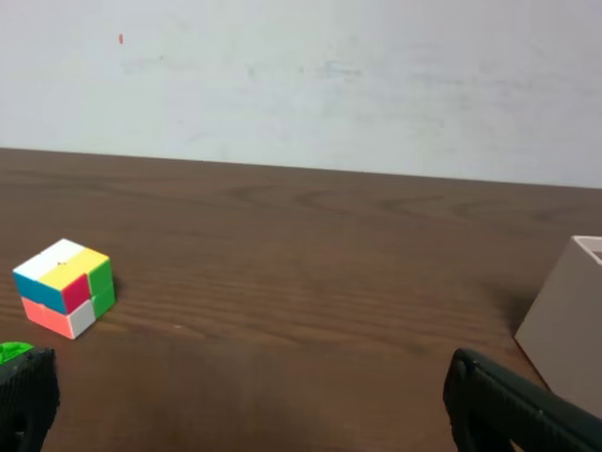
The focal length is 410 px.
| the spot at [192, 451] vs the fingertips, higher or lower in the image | lower |
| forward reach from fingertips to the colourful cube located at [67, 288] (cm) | 17 |
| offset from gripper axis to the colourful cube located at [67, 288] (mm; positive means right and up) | (-126, -93) |
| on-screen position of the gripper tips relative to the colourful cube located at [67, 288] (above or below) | below |
